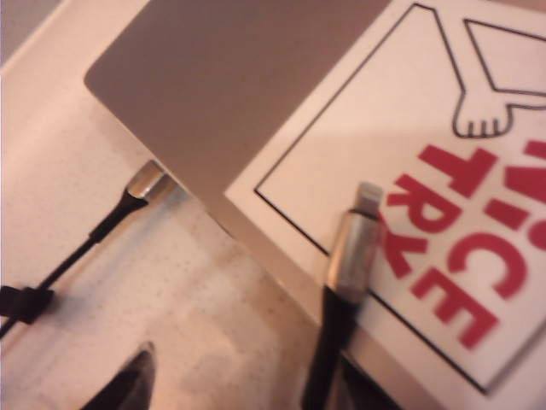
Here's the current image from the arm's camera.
How far must you still advance to be level with the red-lettered sticker seen at 426,214, in centimeters? Digits only.
Answer: 2.0
What is the vertical displacement of the red-lettered sticker seen at 426,214 from the gripper axis in the gripper frame, in centimeters? Digits only. Count down as positive.
Answer: -3.0
Which side of the fingers is the red-lettered sticker seen at 426,214 on, and how far over, in centimeters? Digits only. Positive means right.
Answer: 4.6
